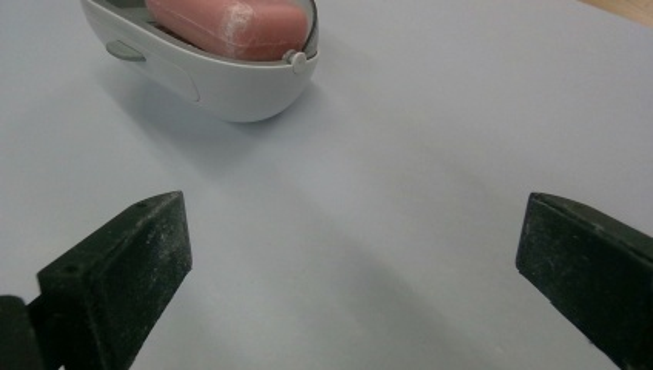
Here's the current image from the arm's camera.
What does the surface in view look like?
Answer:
It is a smooth, plain, pale grey or white surface.
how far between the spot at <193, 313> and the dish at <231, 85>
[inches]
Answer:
4.1 inches
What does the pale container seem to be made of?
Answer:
It seems to be made of plastic.
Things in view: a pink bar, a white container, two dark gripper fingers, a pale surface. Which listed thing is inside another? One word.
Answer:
Bar
